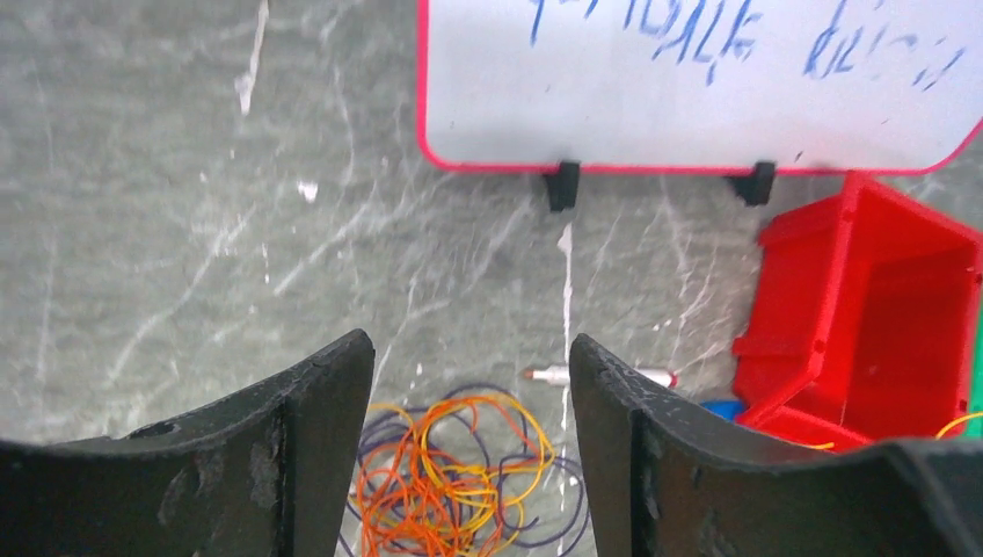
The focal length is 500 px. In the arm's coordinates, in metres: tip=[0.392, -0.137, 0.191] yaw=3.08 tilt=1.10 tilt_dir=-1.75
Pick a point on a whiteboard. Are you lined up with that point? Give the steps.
Whiteboard: at (667, 86)
Going straight down, the gripper lands at: (415, 361)
Error right in the picture ≈ 0.140 m
Error up in the picture ≈ 0.167 m
Picture right, in the arm's axes = (cos(yaw), sin(yaw)) = (cos(3.08), sin(3.08)) = (-0.998, 0.062)
Picture up, in the arm's axes = (-sin(yaw), cos(yaw)) = (-0.062, -0.998)
Move = error right × picture right + error up × picture up = 0.140 × (-0.998, 0.062) + 0.167 × (-0.062, -0.998) = (-0.150, -0.158) m
Goal = tip + move = (0.392, -0.137) + (-0.150, -0.158) = (0.242, -0.295) m
Distance to move = √((-0.150)² + (-0.158)²) = 0.218 m
Lined up (within 0.02 m)? 0.218 ≥ 0.02, so no
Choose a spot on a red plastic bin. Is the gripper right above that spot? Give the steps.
Red plastic bin: at (854, 345)
Going straight down, the gripper lands at: (415, 361)
Error right in the picture ≈ 0.350 m
Error up in the picture ≈ 0.019 m
Picture right, in the arm's axes = (cos(yaw), sin(yaw)) = (cos(3.08), sin(3.08)) = (-0.998, 0.062)
Picture up, in the arm's axes = (-sin(yaw), cos(yaw)) = (-0.062, -0.998)
Move = error right × picture right + error up × picture up = 0.350 × (-0.998, 0.062) + 0.019 × (-0.062, -0.998) = (-0.350, 0.003) m
Goal = tip + move = (0.392, -0.137) + (-0.350, 0.003) = (0.042, -0.134) m
Distance to move = √((-0.350)² + 0.003²) = 0.350 m
Lined up (within 0.02 m)? 0.350 ≥ 0.02, so no
